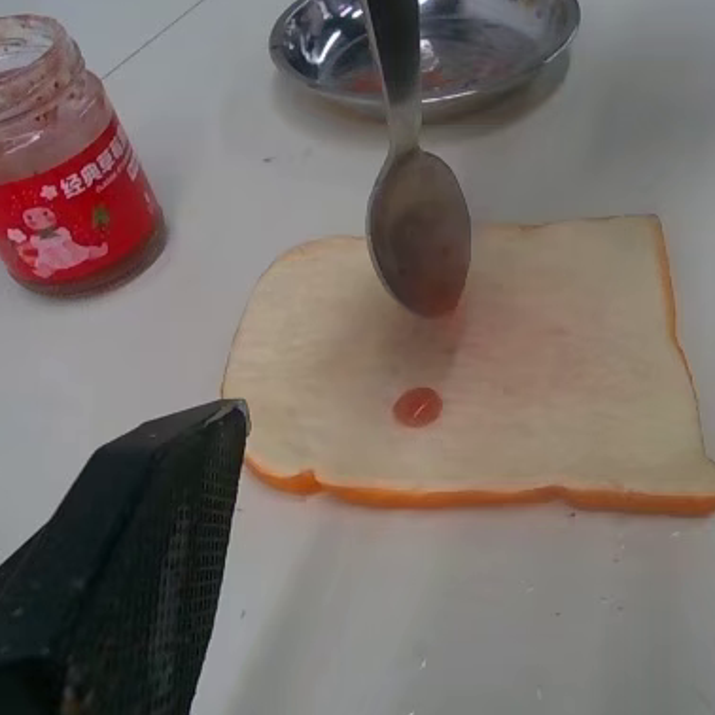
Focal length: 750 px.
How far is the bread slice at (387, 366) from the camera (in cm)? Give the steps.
Actual size ≈ 13.2 cm
Edge pixels: (226, 366), (687, 366)
Size in pixels = 687 - 226 = 461 px
Depth = focal length · actual size / size in pixels = 750 · 13.2 / 461 = 21.5 cm
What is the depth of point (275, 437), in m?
0.202
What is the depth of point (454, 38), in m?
0.362
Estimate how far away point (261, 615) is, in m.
0.181
